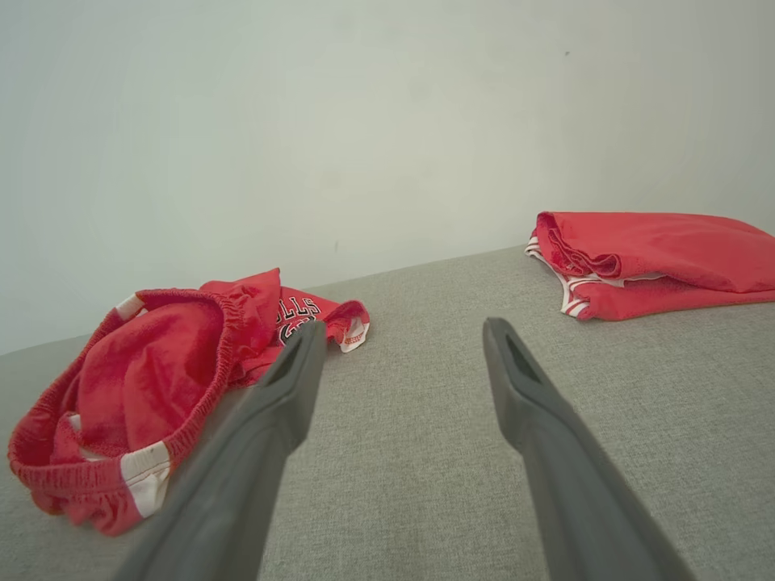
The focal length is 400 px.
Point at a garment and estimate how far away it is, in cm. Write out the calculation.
Pixel: (186, 344)
Opposite edges: (31, 493), (284, 287)
Span in the image = √((284 − 31)² + (493 − 287)²) = 326 px
True span ≈ 22.3 cm
Distance from the camera = focal length × true span ÷ span in the image = 400 × 22.3 ÷ 326 = 27.4 cm
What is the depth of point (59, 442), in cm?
22.6
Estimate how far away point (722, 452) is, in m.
0.198
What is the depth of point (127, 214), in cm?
62.0
